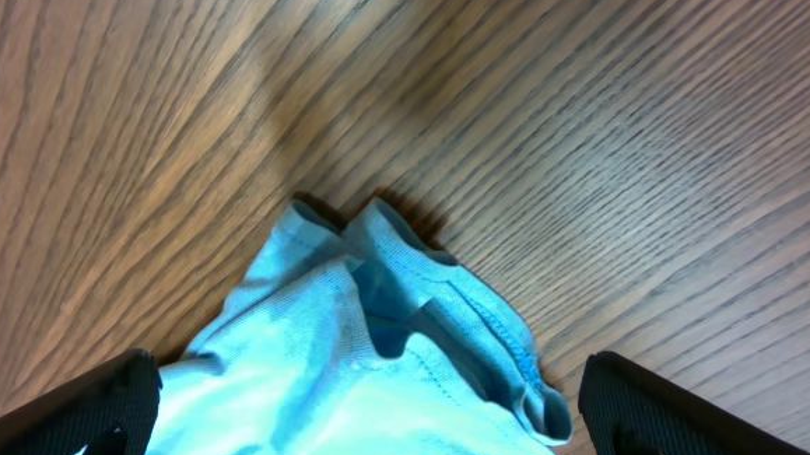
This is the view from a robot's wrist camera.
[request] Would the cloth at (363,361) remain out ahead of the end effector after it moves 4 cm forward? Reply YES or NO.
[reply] YES.
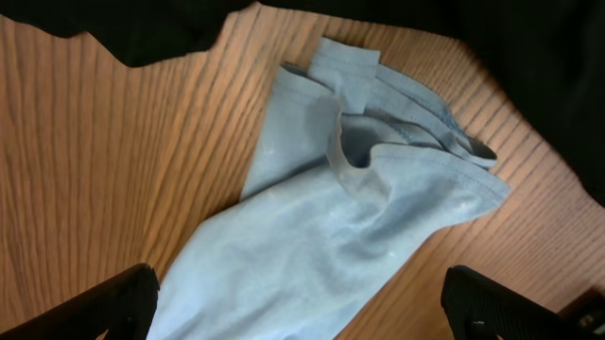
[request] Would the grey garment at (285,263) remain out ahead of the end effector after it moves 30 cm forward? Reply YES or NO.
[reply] NO.
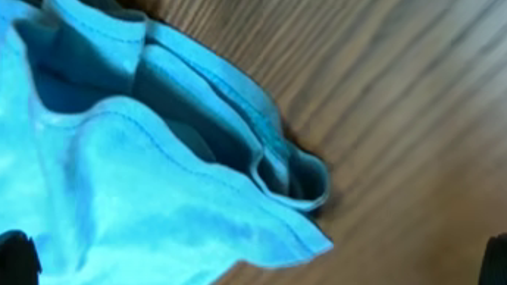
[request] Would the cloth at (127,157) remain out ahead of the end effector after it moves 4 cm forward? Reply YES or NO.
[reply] YES.
